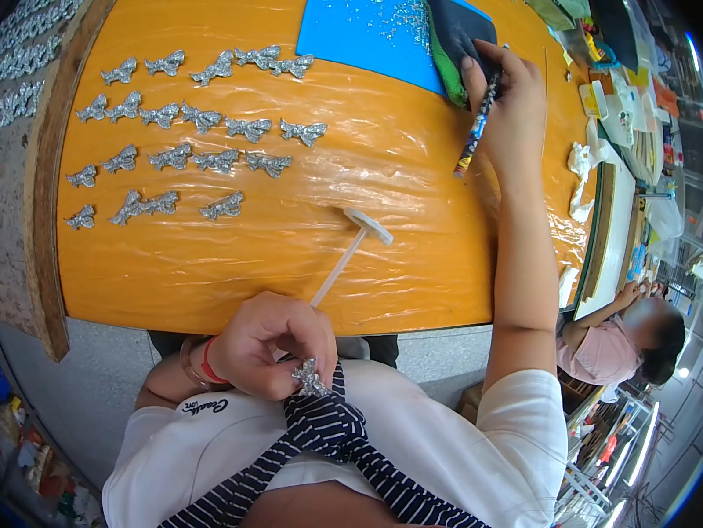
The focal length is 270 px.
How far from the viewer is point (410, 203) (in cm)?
22.2

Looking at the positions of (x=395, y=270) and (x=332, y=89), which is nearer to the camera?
(x=332, y=89)

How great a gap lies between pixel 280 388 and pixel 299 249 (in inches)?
4.16

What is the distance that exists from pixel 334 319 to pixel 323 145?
0.144 meters

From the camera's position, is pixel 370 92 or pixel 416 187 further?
pixel 416 187

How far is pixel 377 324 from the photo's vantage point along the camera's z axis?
9.83 inches

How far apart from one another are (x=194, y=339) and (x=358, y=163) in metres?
0.217

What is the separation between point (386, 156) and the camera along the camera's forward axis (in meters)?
0.201

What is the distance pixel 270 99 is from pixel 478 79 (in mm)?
160

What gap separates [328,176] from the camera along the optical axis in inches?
7.55

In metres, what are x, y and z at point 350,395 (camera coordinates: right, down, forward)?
(0.001, 0.109, 0.206)

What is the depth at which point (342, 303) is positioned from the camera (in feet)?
0.756

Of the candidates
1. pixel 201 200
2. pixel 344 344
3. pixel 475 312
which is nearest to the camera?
pixel 201 200

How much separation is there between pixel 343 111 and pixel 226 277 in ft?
0.503

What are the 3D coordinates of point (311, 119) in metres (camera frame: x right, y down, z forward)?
(-0.028, -0.105, 0.175)

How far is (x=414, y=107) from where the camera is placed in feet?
0.641

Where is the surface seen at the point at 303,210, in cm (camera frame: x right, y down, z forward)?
(-3.5, -3.9, 19.4)

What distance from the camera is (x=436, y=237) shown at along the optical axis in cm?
24.2

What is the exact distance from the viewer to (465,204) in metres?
0.242

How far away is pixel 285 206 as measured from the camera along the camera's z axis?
189 millimetres

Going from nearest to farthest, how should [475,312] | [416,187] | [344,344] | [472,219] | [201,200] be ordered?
[201,200] < [416,187] < [472,219] < [475,312] < [344,344]

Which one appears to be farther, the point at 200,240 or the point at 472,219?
the point at 472,219

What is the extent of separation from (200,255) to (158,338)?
340 millimetres
